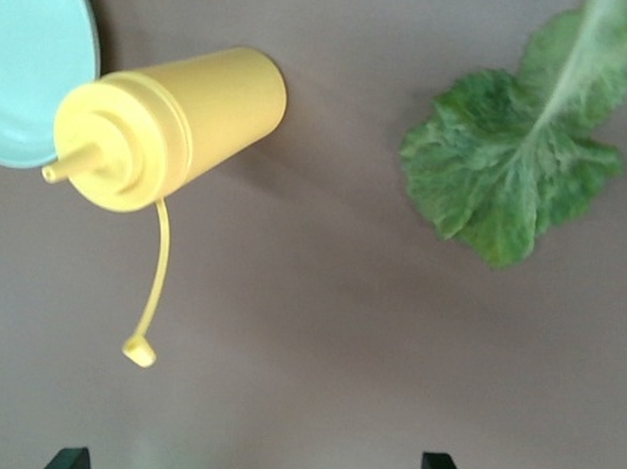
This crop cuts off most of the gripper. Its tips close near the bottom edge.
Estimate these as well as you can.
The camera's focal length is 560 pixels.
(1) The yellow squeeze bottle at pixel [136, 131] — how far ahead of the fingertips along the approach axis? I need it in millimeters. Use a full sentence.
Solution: To be level with the yellow squeeze bottle at pixel [136, 131], the gripper must still advance 101 mm.
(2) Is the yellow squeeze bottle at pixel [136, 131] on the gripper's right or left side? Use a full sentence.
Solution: To reach the yellow squeeze bottle at pixel [136, 131], the hand has to go left.
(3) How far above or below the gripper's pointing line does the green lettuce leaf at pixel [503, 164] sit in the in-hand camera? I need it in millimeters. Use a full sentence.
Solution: Relative to where the jaws point in the wrist view, the green lettuce leaf is 97 mm up.
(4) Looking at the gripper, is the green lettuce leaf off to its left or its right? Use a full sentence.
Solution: Relative to the end effector, the green lettuce leaf falls on the right.
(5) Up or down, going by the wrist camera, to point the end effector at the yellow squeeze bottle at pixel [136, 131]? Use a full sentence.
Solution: In the wrist camera frame, the gripper points at the yellow squeeze bottle at pixel [136, 131] by going up.
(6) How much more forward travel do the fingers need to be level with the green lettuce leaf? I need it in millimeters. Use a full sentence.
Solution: Along the tool axis, the green lettuce leaf sits beyond the tool tip by 192 mm.
